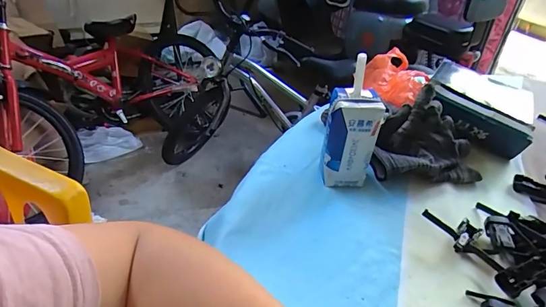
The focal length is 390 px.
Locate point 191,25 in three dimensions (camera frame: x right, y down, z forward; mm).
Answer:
(-576, -906, 2797)

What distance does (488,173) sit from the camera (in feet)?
1.627

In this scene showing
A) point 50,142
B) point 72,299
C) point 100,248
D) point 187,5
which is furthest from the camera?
point 187,5

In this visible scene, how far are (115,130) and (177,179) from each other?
0.411 metres

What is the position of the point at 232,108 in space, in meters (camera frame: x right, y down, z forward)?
(-0.236, -0.264, 2.285)

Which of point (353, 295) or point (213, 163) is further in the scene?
point (213, 163)

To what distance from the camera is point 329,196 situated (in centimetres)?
42.3

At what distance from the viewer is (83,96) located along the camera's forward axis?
206.2cm

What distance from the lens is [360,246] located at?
0.367m

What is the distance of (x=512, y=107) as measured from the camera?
0.572m

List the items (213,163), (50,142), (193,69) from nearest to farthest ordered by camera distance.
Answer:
(50,142), (213,163), (193,69)

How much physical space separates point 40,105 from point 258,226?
1405mm

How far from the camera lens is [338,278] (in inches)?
13.25

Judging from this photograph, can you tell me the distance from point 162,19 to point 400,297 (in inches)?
100.96

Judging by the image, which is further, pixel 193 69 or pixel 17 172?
pixel 193 69

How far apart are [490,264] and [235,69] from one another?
127.4 cm

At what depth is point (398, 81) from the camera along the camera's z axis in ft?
1.861

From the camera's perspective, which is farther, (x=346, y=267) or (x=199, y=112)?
(x=199, y=112)

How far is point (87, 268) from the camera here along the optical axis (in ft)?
0.781

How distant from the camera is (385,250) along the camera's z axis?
36.7 cm

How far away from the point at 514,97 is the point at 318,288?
0.470 meters

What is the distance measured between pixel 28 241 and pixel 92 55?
1.675 m

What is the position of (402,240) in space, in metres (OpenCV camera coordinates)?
(0.125, 0.084, 0.381)
